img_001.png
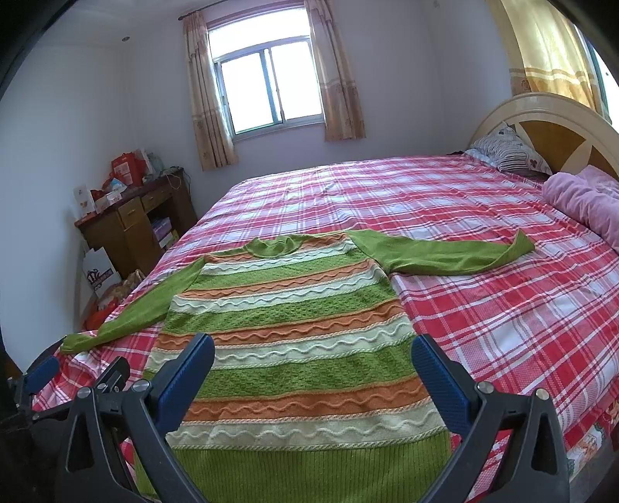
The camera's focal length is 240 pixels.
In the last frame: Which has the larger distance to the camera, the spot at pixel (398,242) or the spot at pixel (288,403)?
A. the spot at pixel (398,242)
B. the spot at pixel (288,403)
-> A.
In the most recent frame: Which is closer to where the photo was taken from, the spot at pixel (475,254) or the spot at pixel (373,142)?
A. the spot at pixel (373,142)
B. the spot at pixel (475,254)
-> B.
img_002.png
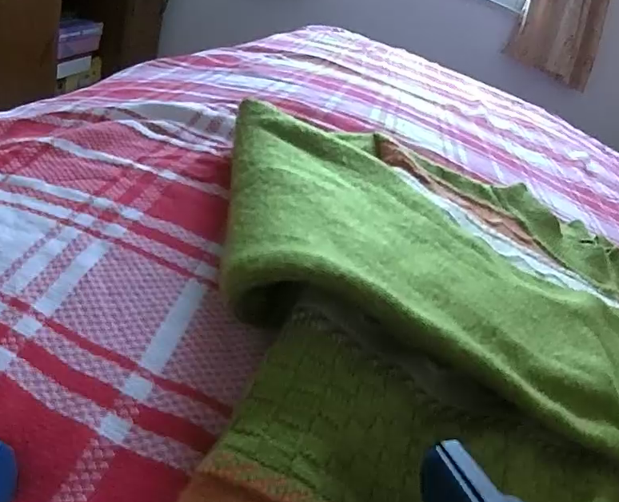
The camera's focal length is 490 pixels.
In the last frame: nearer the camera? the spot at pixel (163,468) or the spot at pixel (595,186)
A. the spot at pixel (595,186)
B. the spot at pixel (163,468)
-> B.
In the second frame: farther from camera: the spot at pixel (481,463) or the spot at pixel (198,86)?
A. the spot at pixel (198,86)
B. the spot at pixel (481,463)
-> A.
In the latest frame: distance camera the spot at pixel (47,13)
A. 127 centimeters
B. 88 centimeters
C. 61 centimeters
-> A.
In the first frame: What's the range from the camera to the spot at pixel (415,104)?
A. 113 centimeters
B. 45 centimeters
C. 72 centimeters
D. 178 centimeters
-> D.
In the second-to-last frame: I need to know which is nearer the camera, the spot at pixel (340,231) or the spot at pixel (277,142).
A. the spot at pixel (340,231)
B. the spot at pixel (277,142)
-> A.
